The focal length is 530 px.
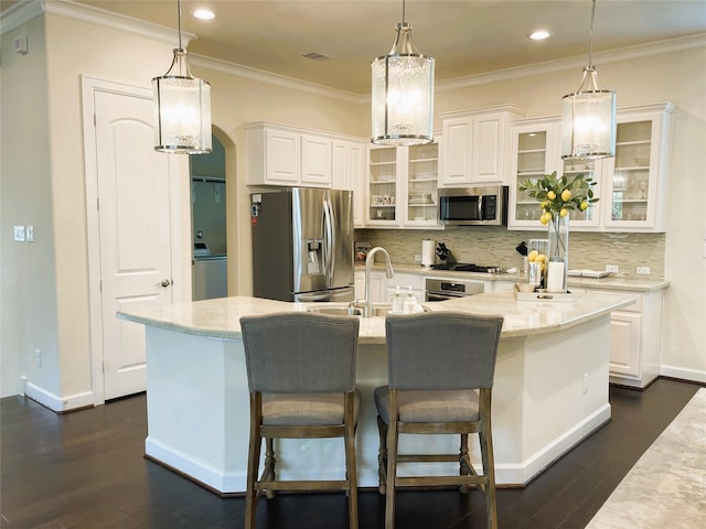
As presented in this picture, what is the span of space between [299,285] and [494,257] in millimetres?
2127

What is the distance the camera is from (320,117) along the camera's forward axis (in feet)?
20.5

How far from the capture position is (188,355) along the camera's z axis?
282cm

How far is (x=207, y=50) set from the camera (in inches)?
188

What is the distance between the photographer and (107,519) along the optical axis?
8.10ft

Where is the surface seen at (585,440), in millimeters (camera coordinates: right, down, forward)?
(1459, 1105, 3344)

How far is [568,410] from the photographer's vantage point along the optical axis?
3.20m

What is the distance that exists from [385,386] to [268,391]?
2.21 ft

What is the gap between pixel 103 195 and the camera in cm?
397

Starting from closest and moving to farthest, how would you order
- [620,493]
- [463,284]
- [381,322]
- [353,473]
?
[620,493]
[353,473]
[381,322]
[463,284]

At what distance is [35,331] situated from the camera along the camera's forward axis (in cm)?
407

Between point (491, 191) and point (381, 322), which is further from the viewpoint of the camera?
point (491, 191)

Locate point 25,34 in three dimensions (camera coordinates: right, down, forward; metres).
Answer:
(-2.37, -1.67, 3.86)

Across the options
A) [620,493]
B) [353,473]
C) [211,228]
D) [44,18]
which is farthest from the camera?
[211,228]

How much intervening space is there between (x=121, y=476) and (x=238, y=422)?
2.63 ft

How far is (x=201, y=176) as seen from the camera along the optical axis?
7637mm

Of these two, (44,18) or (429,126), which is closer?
(429,126)

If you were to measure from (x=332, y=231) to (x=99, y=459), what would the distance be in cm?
291

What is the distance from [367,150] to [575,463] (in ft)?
13.9

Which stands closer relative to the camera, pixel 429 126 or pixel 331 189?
pixel 429 126

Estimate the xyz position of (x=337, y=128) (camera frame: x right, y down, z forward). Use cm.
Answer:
(-19, -165, 645)

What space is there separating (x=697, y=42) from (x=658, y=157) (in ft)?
3.26

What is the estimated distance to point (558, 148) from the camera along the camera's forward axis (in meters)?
4.85
